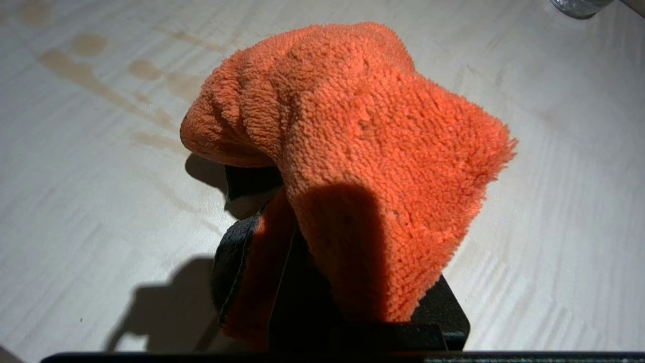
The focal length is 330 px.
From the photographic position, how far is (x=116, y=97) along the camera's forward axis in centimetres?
20.7

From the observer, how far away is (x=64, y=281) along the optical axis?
173 millimetres

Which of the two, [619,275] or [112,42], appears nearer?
[112,42]

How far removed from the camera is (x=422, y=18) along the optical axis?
280mm

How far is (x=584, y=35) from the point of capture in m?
0.316

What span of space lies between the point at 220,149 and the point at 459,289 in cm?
18.0

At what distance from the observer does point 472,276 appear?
219 millimetres

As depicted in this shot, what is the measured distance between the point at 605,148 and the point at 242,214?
0.306 m

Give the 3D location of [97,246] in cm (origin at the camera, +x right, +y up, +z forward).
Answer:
(-12.8, -3.6, 18.1)

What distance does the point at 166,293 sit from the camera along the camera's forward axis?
0.181 metres

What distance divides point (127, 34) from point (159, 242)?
14.6cm

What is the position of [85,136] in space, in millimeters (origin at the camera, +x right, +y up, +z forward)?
(-146, 28, 197)

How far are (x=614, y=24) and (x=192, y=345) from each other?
1.534 ft

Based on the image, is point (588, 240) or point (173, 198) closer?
point (173, 198)

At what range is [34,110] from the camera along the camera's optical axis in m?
0.195

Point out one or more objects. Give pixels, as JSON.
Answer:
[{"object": "orange cloth", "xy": [352, 152]}]

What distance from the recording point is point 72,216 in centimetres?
18.3

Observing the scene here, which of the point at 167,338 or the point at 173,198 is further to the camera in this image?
the point at 173,198
